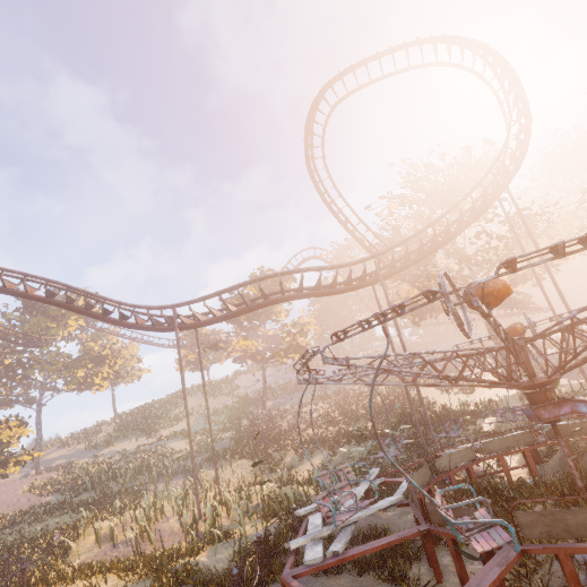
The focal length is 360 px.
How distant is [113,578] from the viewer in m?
11.2

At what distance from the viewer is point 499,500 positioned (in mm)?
8623

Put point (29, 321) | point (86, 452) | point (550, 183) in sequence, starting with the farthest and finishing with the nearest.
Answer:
point (550, 183) > point (86, 452) > point (29, 321)

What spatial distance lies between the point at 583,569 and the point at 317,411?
3291 cm

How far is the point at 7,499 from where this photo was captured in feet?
98.1

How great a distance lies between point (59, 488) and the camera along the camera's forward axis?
28396 millimetres

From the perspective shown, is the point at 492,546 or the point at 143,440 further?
the point at 143,440

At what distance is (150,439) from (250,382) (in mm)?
23276

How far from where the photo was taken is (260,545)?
8.37 m

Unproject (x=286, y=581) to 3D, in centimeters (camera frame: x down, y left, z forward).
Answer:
(454, 9, 575)

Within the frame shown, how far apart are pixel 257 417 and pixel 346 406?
11.4m

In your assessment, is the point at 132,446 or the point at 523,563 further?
the point at 132,446

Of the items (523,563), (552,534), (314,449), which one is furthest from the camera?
(314,449)

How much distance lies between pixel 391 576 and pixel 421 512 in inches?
68.8

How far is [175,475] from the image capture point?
25257mm

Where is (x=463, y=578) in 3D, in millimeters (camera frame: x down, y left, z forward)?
(4501, -2686, 5684)

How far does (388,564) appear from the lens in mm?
7538

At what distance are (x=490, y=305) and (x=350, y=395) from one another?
3413cm

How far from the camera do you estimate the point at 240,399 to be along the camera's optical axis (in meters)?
49.0

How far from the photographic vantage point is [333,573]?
7781 mm

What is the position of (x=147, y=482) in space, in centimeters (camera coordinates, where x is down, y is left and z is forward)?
(1275, 978, 2488)

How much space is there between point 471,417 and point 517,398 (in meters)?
7.94

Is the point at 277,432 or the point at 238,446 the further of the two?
the point at 277,432
